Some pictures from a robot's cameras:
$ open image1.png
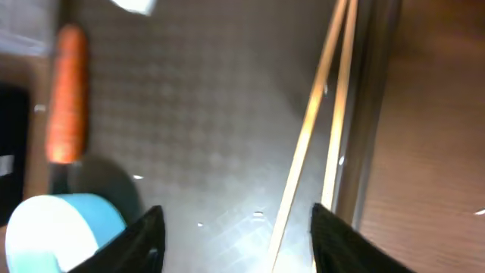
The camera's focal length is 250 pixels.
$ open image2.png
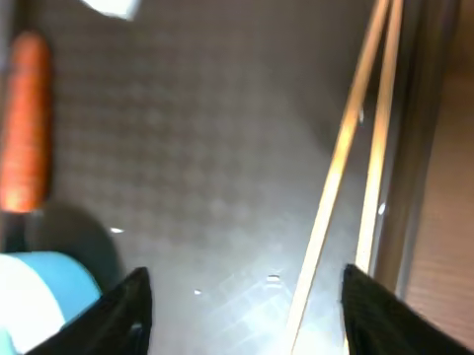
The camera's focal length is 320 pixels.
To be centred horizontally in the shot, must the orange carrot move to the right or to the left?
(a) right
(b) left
(a) right
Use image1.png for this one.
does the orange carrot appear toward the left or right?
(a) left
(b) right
(a) left
